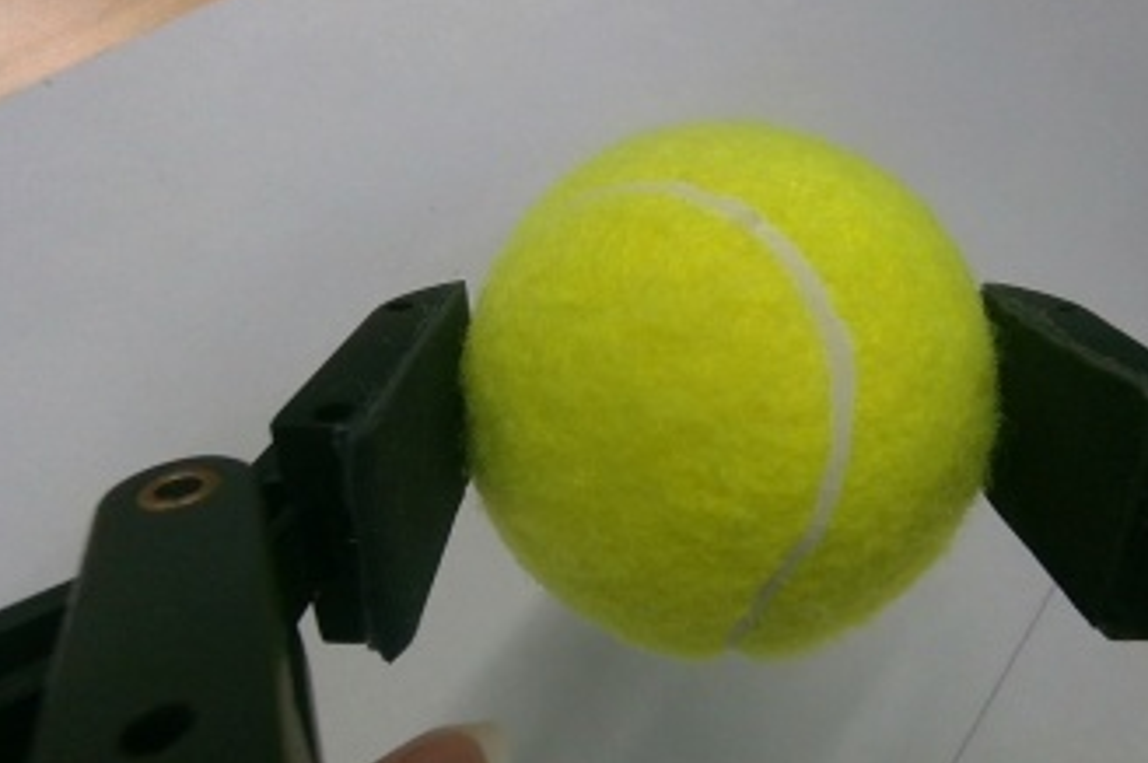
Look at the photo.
[request] What does the tennis ball at pixel (729, 376) measure across? Reply in plain English.
[reply] The tennis ball at pixel (729, 376) has a width of 6.6 centimetres.
